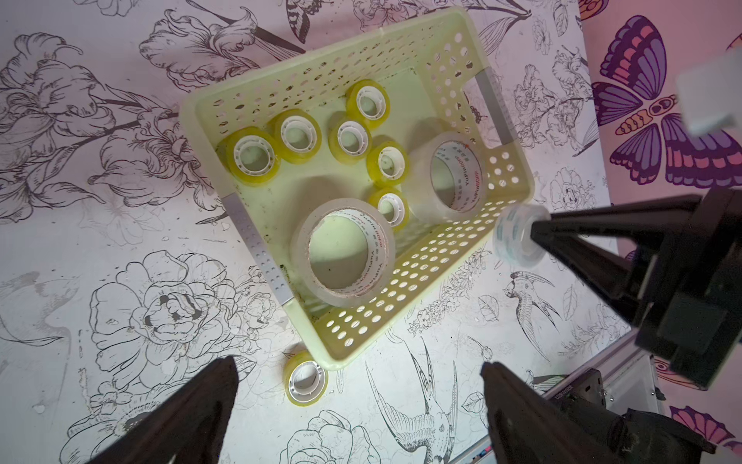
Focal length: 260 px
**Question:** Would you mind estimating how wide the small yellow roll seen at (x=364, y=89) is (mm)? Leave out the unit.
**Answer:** 52

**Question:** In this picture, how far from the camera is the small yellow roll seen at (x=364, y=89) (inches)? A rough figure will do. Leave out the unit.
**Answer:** 11

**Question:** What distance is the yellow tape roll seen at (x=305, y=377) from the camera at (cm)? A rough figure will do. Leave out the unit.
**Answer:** 26

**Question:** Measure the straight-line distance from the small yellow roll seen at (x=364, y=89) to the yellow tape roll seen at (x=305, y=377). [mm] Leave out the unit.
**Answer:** 295

